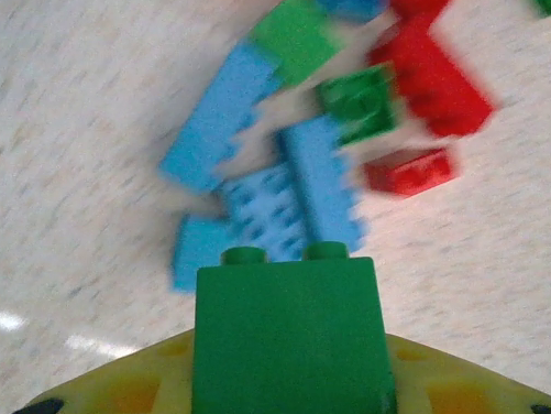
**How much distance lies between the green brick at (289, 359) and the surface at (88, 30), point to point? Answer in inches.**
Roughly 7.0 inches

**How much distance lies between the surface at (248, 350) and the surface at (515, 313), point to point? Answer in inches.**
Roughly 10.0 inches

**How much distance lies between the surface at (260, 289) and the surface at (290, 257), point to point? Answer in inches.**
Roughly 5.1 inches

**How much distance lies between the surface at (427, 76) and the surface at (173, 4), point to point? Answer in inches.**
Roughly 4.8 inches

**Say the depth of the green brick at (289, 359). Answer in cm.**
Roughly 6.6 centimeters

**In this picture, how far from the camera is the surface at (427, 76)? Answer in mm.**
Roughly 195 millimeters

